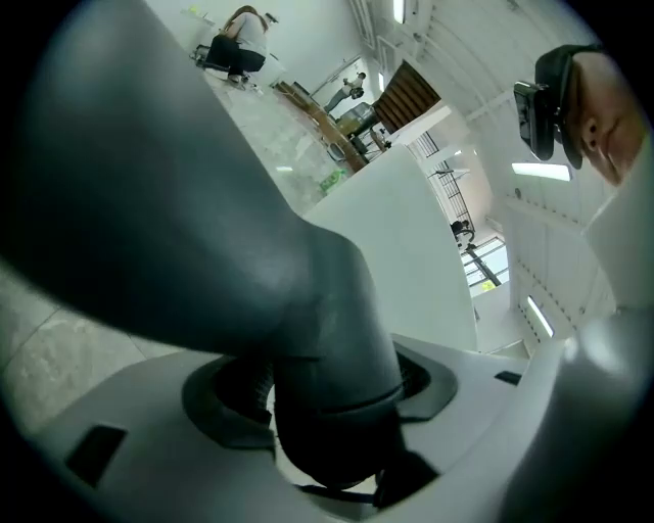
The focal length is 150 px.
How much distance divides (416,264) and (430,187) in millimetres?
314

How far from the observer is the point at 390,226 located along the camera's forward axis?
0.576 meters

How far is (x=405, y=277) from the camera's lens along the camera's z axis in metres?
0.655

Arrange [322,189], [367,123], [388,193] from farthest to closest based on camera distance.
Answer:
[367,123], [322,189], [388,193]

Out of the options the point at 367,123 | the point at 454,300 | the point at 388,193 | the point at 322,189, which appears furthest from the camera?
the point at 367,123

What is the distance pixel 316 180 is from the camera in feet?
3.996

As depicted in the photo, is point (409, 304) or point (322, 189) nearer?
point (409, 304)

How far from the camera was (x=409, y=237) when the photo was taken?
1.873 feet

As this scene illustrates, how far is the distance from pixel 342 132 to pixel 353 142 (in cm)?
38.0

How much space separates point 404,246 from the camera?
0.594 meters

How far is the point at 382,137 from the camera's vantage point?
2.114 metres

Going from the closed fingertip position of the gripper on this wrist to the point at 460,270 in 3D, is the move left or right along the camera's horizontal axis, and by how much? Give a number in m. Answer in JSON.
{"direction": "right", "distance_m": 0.577}

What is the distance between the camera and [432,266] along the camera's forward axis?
590 mm

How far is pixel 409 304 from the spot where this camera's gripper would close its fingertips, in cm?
75.4

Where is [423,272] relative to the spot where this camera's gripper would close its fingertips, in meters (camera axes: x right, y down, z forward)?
(0.418, 0.007, 0.506)

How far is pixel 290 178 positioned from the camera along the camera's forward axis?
89.8 cm

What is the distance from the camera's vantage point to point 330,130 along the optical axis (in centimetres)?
290.7

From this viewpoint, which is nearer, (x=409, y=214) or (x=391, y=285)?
(x=409, y=214)

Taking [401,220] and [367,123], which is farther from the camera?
[367,123]

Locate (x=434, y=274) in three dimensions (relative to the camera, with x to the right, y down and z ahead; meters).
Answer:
(0.479, 0.069, 0.604)

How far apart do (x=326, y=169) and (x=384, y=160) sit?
1338 millimetres

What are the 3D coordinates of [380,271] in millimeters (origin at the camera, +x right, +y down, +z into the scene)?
(245, 57, 678)

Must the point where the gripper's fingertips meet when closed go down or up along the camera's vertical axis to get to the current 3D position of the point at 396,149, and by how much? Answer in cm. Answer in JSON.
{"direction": "up", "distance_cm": 44.5}

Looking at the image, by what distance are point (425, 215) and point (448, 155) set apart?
3630 mm

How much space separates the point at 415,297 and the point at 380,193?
1.689 ft

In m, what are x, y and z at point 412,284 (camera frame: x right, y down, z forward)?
(0.396, 0.120, 0.659)

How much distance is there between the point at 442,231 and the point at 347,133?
4.208 metres
